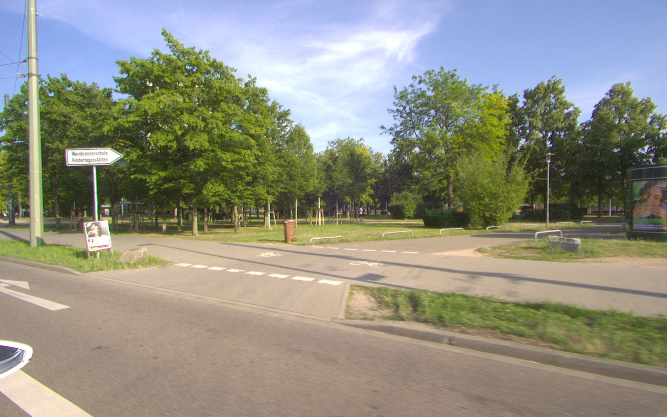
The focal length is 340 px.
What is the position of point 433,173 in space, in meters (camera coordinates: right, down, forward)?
(7.99, -3.23, 27.52)

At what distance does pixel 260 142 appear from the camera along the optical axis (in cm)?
2007

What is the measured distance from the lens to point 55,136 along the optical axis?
26.6m

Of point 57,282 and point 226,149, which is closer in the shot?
point 57,282

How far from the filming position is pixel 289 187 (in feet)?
82.6

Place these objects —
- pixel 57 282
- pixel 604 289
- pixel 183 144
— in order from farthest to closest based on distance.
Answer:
pixel 183 144, pixel 57 282, pixel 604 289

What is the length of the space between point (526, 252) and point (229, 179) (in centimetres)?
1465

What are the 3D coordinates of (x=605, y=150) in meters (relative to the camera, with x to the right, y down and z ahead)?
(23.56, -5.33, 29.56)

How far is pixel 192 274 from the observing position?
329 inches

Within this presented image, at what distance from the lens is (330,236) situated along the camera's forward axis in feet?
54.9

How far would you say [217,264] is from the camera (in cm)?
937

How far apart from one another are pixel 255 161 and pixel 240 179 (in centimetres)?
408

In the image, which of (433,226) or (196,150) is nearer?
(196,150)

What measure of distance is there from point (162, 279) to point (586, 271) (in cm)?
941

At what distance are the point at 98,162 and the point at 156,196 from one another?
27.8 feet

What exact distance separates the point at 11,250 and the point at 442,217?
2243cm

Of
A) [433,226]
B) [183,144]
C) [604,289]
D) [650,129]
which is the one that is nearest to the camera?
[604,289]

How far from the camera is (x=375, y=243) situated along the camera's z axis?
44.9 feet

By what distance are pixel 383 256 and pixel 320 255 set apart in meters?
1.91

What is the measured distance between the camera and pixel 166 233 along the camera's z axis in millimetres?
20270

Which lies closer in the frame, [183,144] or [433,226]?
[183,144]

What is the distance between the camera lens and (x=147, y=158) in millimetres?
18176

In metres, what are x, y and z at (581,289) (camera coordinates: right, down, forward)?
(4.35, 1.26, 5.99)
